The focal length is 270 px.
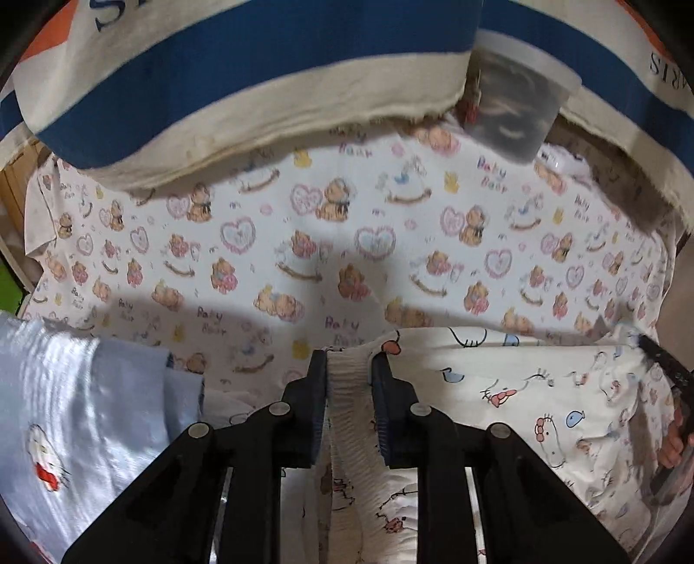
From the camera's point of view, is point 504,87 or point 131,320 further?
point 131,320

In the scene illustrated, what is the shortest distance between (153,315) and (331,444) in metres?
0.232

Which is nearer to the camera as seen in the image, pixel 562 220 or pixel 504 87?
pixel 504 87

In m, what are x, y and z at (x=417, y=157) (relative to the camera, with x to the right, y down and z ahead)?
(0.058, -0.107, 0.191)

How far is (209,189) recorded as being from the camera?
0.661 ft

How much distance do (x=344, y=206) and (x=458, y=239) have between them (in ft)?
0.351

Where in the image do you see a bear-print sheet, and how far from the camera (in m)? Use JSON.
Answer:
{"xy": [347, 225], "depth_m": 0.217}

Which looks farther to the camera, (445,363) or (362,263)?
(362,263)

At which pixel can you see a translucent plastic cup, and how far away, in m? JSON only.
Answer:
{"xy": [516, 100], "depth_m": 0.141}

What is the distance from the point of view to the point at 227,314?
23.5 centimetres

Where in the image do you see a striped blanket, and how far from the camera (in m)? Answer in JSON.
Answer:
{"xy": [243, 86], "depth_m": 0.119}

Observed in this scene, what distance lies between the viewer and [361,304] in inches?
9.07

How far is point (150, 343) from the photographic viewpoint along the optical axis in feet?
0.699

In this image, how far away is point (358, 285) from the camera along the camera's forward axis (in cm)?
23.2

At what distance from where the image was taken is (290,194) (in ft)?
0.672

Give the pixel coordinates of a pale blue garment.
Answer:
[65,412]

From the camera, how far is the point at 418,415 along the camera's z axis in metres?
0.072

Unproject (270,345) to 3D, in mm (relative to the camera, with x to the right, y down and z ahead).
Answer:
(-66, 48, 223)

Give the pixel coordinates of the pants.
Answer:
(533, 390)

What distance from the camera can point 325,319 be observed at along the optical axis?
0.230 metres

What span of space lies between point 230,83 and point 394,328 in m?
0.226

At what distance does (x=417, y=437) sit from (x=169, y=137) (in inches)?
8.37
